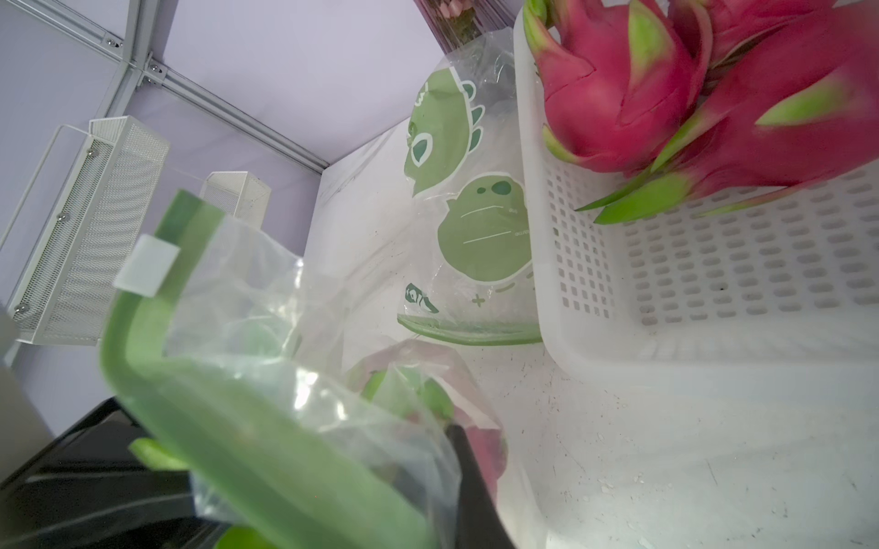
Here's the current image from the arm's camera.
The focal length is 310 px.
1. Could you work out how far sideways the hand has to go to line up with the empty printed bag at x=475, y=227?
3.7 cm right.
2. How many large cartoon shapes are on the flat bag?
Two
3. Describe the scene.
A white perforated basket holding pink dragon fruit sits on a pale tabletop beside a flat clear bag with green cartoon prints. In the foreground, a clear bag with a green edge is near the black gripper, with more pink and green fruit visible through the plastic. White mesh baskets hang on the pale wall behind.
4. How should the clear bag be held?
Grip it gently by its green edge so the thin plastic doesn't tear.
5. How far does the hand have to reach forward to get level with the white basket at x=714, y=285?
14.5 cm.
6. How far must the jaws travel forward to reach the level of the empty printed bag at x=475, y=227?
22.1 cm.
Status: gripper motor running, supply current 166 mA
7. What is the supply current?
166 mA
